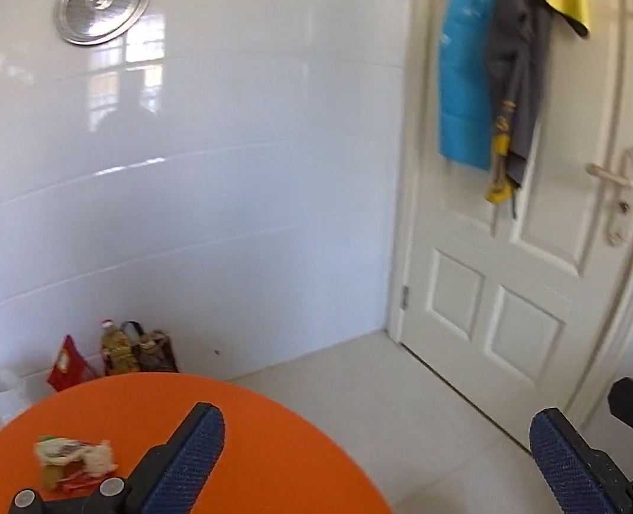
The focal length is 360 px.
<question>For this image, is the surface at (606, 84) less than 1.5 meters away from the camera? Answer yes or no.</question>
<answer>Yes.</answer>
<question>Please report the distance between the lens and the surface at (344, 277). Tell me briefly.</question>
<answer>It's 1.503 meters away.</answer>
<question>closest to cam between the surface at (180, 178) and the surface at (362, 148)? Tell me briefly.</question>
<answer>Should be the surface at (180, 178).</answer>
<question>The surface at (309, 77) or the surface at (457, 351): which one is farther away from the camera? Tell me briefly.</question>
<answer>I'd go with the surface at (457, 351).</answer>
